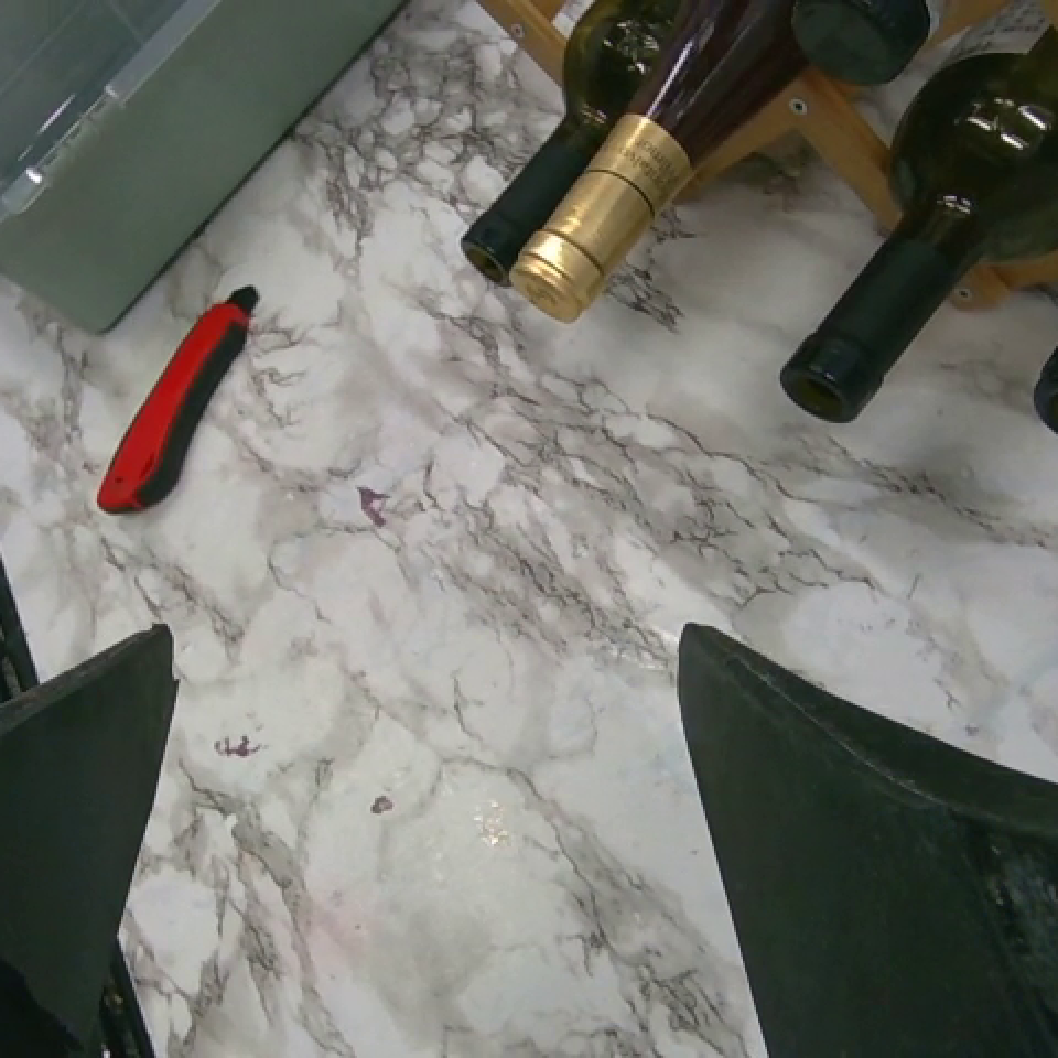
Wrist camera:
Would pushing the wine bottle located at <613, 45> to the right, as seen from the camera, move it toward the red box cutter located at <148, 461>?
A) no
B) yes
A) no

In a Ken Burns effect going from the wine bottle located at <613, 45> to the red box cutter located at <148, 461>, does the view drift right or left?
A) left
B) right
A) left

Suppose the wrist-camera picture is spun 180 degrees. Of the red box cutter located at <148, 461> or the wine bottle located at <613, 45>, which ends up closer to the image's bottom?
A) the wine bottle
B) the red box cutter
A) the wine bottle

